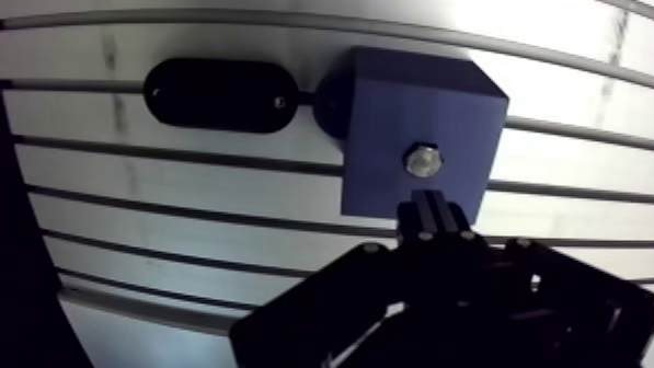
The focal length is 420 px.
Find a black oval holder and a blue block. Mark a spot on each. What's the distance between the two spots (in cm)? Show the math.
Black oval holder: pixel (219, 94), depth ≈ 24.7 cm
Blue block: pixel (383, 121), depth ≈ 19.5 cm
Offset in the image plane ≈ 9.9 cm
Depth offset = 24.7 - 19.5 = 5.2 cm
Distance = √(offset in the image plane² + depth offset²) = √(9.9² + 5.2²) = 11.2 cm
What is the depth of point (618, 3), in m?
0.229
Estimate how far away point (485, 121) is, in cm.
19.4
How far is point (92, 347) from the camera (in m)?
0.389
